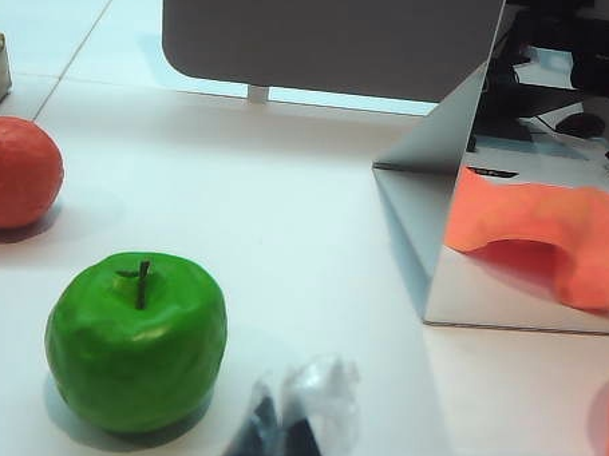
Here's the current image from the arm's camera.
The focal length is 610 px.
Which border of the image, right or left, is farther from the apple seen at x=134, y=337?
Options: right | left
right
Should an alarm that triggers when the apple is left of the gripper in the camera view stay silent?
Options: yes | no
no
